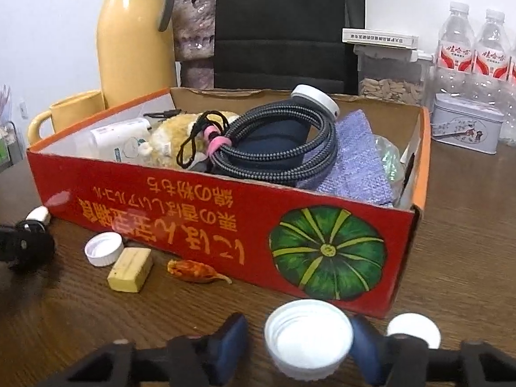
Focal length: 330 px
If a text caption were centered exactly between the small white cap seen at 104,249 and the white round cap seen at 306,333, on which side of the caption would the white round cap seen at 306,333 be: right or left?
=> Right
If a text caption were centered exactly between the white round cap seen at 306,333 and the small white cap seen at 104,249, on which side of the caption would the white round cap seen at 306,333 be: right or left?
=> Right
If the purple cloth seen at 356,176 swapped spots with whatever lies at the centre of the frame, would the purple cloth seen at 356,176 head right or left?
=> Left
